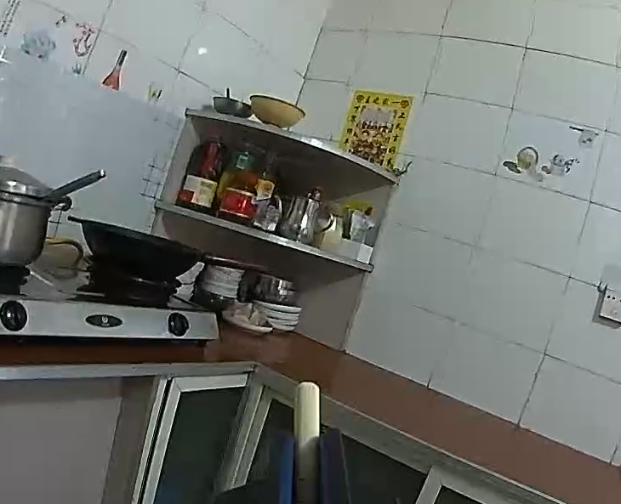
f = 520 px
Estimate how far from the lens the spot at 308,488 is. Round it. 10cm
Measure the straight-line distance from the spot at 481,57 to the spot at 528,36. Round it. 20cm
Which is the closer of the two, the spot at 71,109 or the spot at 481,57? The spot at 71,109
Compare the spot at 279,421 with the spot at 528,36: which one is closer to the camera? The spot at 279,421
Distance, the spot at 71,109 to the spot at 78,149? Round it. 12cm
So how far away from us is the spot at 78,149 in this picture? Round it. 137cm
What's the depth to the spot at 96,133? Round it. 140cm
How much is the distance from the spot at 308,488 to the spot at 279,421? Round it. 124cm
